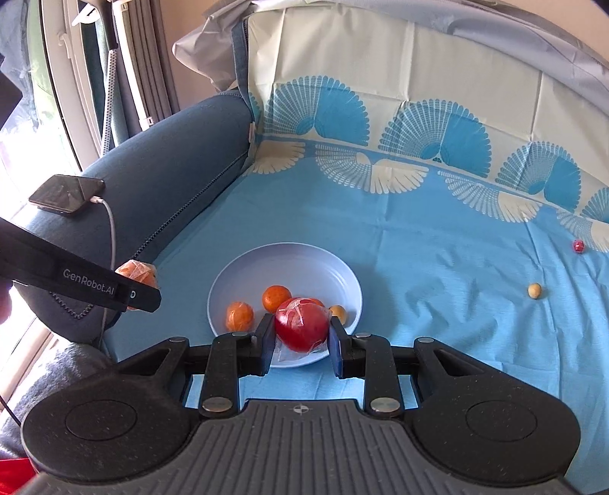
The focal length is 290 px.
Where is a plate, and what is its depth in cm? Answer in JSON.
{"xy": [309, 270], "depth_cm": 40.4}
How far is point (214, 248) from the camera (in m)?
0.443
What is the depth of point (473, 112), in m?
0.490
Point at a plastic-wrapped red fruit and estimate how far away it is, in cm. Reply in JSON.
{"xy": [301, 322], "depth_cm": 12.7}
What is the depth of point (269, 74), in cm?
58.9
